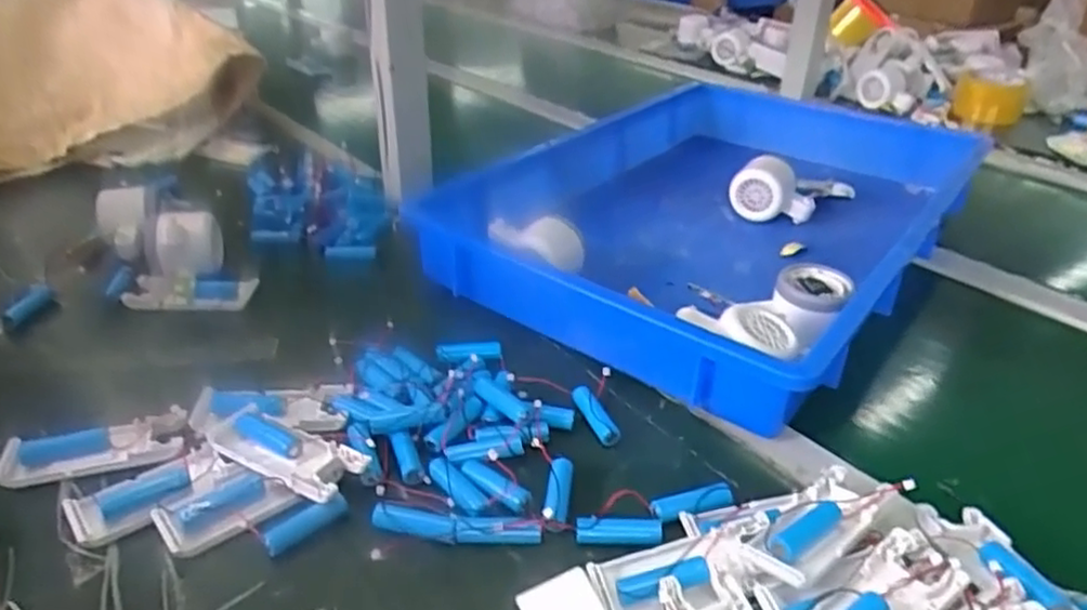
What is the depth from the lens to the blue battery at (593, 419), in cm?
51.3
